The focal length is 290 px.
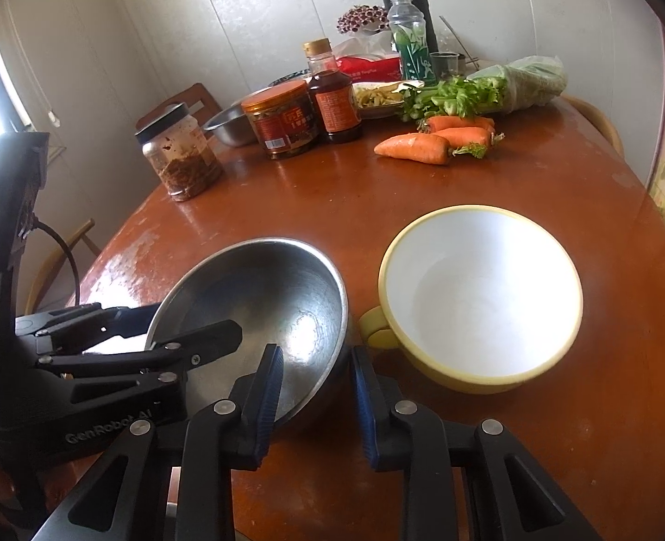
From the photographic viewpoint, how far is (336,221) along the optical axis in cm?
26.1

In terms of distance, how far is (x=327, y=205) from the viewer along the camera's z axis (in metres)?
0.282

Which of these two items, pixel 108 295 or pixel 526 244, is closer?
pixel 526 244

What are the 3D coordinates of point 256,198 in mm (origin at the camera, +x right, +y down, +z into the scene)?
(-92, -89, 334)

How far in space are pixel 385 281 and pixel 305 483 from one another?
120mm

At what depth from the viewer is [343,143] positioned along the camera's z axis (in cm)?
37.3

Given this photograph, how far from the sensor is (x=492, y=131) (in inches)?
11.37

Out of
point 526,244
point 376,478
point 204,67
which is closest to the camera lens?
point 376,478

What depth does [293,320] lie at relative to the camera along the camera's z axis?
162 millimetres

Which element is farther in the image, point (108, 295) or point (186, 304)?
point (108, 295)

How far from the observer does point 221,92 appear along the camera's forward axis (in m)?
1.066

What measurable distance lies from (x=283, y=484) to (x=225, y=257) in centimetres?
14.1

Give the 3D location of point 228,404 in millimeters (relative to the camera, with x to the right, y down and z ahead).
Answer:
(-31, 41, 77)

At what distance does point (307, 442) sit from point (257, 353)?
0.061m

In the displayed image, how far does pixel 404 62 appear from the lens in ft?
1.404

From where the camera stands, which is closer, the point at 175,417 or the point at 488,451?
the point at 488,451

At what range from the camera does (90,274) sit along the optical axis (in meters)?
0.365

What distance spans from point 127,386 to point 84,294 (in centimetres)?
40.7

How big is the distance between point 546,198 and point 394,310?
214 millimetres

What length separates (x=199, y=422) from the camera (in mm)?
66

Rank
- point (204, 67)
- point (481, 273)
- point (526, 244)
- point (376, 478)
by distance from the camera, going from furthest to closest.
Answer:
1. point (204, 67)
2. point (481, 273)
3. point (526, 244)
4. point (376, 478)

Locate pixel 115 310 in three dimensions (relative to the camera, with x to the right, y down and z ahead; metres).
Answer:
(-0.132, 0.024, 0.136)

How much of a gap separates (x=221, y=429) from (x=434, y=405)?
0.117 metres
